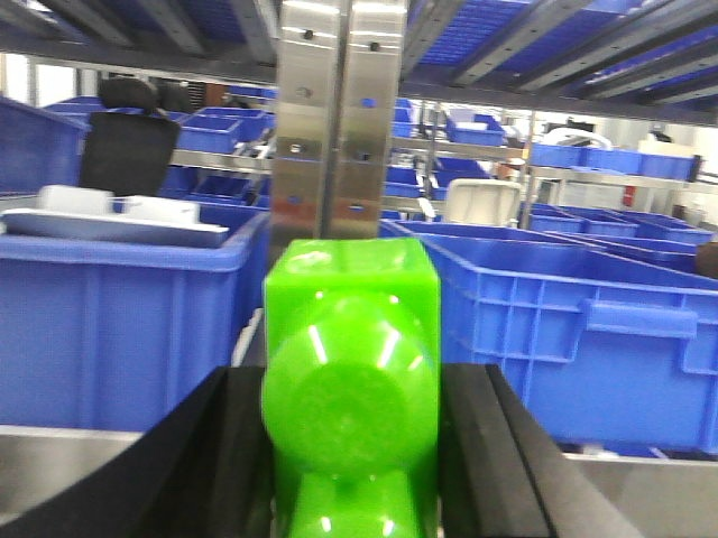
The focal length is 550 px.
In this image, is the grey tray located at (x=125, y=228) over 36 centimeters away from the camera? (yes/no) yes
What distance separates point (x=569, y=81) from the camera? 118.3 centimeters
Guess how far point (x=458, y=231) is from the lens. 110.0 centimeters
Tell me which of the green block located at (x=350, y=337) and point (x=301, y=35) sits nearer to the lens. the green block located at (x=350, y=337)
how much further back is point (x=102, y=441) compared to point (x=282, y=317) 34.7 centimeters
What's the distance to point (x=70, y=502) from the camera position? 7.0 centimeters
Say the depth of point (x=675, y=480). 52.7 centimeters
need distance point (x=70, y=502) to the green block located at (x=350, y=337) 4.3 centimeters
